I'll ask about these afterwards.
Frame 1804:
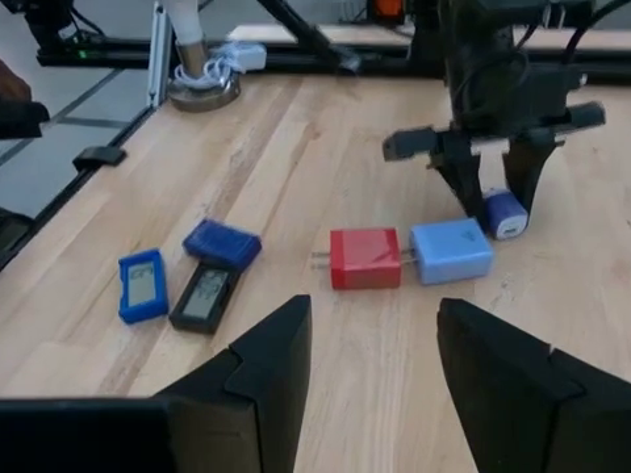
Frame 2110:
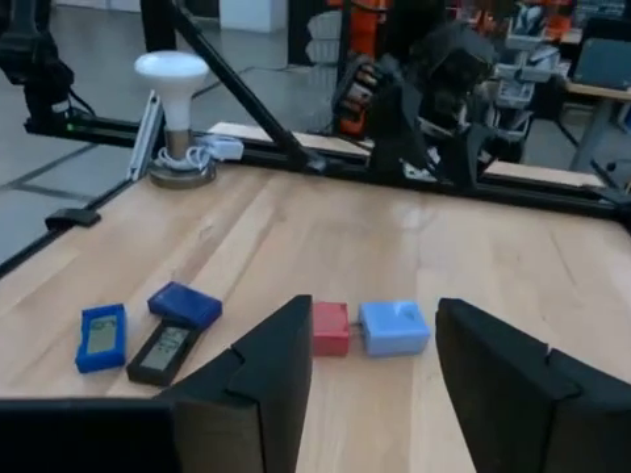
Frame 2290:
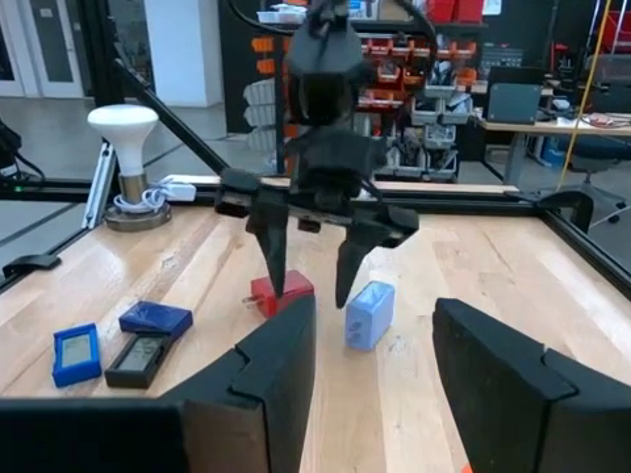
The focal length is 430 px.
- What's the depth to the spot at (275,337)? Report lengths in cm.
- Around 7.9 cm.
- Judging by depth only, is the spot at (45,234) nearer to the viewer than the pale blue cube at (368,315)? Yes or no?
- No.
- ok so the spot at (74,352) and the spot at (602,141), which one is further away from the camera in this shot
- The spot at (602,141).
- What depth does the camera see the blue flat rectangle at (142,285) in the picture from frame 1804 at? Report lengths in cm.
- Around 35.3 cm.
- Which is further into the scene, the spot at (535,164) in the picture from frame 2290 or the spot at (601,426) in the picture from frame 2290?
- The spot at (535,164) in the picture from frame 2290.
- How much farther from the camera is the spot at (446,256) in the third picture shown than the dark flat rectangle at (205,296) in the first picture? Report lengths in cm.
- 23.9 cm.
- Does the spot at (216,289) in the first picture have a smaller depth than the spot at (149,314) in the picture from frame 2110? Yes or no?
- Yes.
